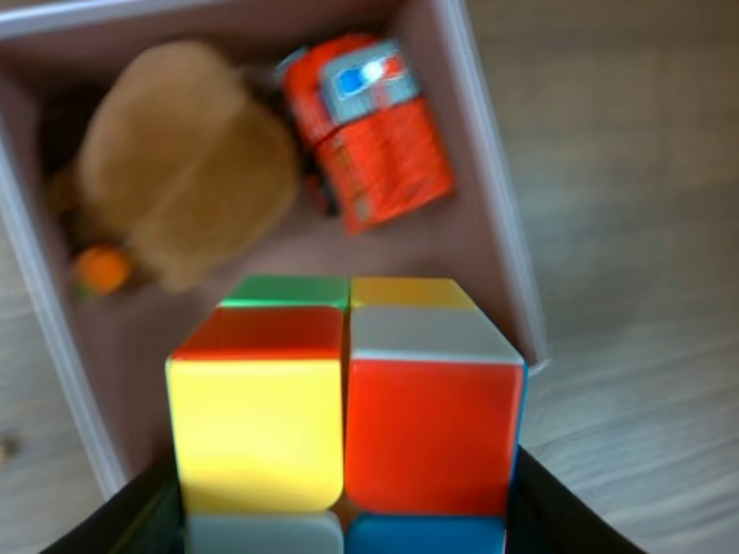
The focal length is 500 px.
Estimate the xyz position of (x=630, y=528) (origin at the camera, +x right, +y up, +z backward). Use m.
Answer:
(0.190, -0.184, -0.368)

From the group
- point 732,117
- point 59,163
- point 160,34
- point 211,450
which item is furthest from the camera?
point 732,117

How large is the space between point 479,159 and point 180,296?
16.9 cm

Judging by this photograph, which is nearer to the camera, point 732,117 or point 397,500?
point 397,500

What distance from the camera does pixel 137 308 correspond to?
0.261 meters

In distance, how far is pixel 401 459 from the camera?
0.246 ft

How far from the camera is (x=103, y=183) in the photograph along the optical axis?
19.4 centimetres

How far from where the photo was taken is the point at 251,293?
0.100m

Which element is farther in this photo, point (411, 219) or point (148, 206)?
point (411, 219)

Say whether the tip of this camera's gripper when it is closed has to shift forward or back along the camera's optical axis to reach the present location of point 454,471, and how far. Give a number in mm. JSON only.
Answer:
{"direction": "back", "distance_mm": 19}

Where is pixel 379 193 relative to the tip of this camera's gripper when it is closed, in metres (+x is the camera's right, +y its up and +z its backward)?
(0.009, 0.072, -0.133)

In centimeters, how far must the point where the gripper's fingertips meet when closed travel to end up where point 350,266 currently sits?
20.5

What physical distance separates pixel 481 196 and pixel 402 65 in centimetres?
7.0

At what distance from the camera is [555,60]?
33.5 centimetres

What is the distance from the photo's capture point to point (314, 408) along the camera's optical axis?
73mm

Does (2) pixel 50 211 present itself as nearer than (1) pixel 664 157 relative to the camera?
Yes

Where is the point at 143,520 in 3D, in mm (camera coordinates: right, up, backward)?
(-29, -31, -63)

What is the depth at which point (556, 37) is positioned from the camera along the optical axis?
33.5 centimetres

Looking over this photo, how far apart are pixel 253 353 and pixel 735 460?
462 millimetres

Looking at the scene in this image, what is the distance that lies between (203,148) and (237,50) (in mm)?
84

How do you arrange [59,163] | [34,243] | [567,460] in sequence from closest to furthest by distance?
1. [34,243]
2. [59,163]
3. [567,460]

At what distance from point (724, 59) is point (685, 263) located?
15.5 centimetres

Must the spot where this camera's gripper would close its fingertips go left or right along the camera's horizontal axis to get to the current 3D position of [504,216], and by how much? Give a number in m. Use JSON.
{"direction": "right", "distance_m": 0.066}

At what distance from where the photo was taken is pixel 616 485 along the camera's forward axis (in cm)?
36.3

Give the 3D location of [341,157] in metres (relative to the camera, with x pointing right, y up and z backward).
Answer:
(-0.013, 0.055, -0.231)

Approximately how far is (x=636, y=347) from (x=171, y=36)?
35.2 cm

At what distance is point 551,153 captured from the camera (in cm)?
33.6
